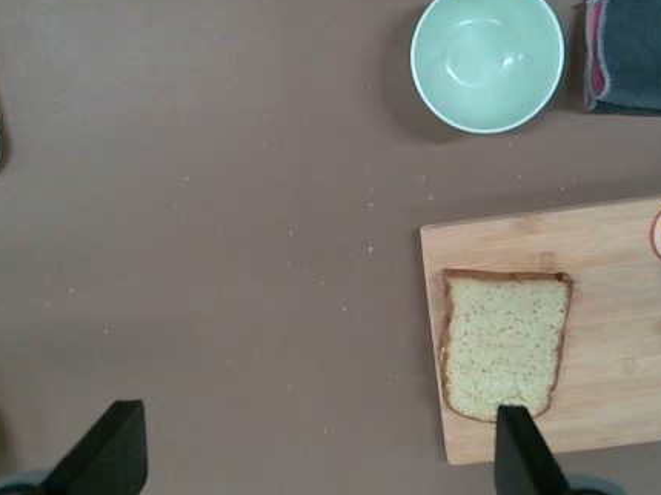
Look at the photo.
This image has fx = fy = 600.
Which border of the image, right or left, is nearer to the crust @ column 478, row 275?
right
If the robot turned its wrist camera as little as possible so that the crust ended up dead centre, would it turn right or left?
right
